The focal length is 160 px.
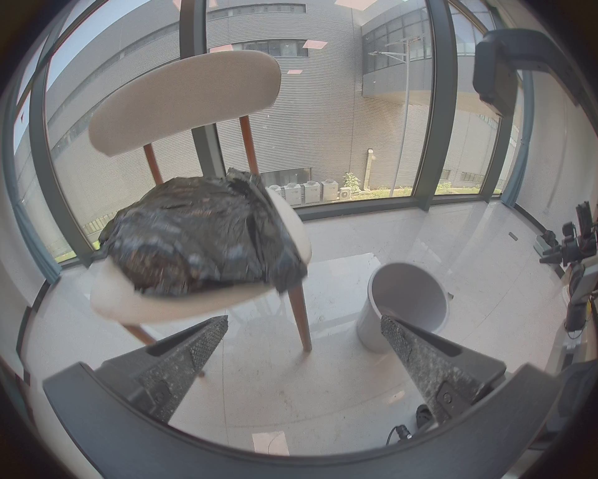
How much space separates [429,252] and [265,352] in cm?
94.4

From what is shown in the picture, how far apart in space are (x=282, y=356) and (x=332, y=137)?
1074 millimetres

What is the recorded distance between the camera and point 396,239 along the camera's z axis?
2.813ft

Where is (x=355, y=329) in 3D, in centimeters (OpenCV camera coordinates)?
(19.7, 31.5, 50.5)

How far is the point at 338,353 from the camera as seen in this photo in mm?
448

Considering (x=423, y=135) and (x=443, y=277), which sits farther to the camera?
(x=423, y=135)

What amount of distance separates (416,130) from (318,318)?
134.3 cm

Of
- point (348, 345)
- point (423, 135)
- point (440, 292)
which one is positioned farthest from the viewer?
point (423, 135)

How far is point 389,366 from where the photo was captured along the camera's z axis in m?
0.392

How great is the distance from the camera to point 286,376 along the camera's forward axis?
1.319ft

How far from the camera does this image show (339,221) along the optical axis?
3.365 feet

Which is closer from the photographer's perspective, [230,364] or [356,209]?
[230,364]

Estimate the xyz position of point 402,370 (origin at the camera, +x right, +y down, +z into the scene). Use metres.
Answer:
(0.333, 0.421, 0.373)

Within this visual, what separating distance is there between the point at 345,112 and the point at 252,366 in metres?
1.254

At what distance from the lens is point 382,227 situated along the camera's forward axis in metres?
0.955

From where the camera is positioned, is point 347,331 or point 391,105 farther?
point 391,105

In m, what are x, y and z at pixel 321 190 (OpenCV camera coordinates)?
(0.145, -0.315, 1.014)

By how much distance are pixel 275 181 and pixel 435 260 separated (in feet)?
3.279

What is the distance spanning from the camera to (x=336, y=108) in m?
0.757

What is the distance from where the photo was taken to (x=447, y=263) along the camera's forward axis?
0.679m

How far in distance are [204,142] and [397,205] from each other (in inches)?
50.96

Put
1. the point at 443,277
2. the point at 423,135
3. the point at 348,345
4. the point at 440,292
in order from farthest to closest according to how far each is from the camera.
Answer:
1. the point at 423,135
2. the point at 443,277
3. the point at 348,345
4. the point at 440,292

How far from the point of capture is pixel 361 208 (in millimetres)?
1075
